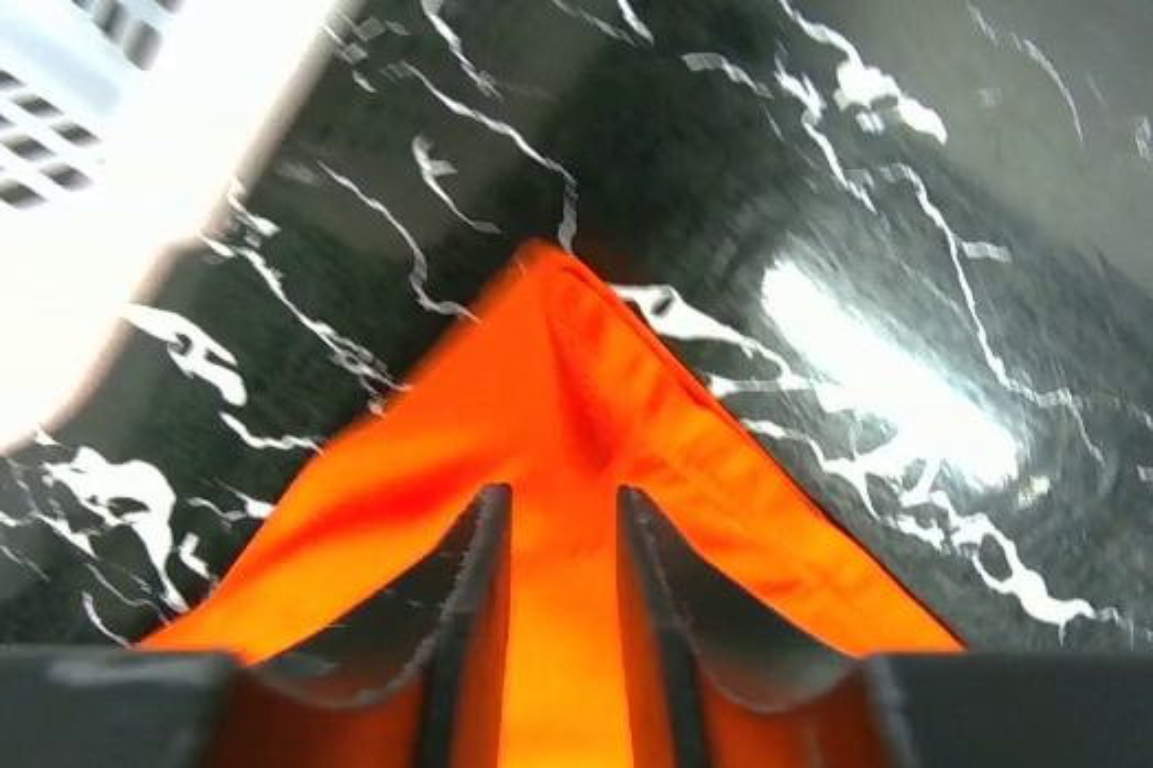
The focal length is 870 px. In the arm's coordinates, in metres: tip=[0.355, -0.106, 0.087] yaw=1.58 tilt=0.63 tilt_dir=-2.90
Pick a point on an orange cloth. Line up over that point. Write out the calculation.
Orange cloth: pixel (555, 399)
Spot straight below the gripper: (612, 398)
Offset right in the image: about -0.015 m
Offset up in the image: about 0.000 m
Image right, in the arm's axes = (cos(yaw), sin(yaw)) = (cos(1.58), sin(1.58)) = (-0.009, 1.000)
Image up, in the arm's axes = (-sin(yaw), cos(yaw)) = (-1.000, -0.009)
Move = offset right * image right + offset up * image up = -0.015 * (-0.009, 1.000) + 0.000 * (-1.000, -0.009) = (0.000, -0.015) m
Target = tip + move = (0.355, -0.106) + (0.000, -0.015) = (0.355, -0.121) m
Distance to move = sqrt(0.000^2 + (-0.015)^2) = 0.015 m
Lined up to begin with (within 0.02 m)? 0.015 < 0.02, so yes
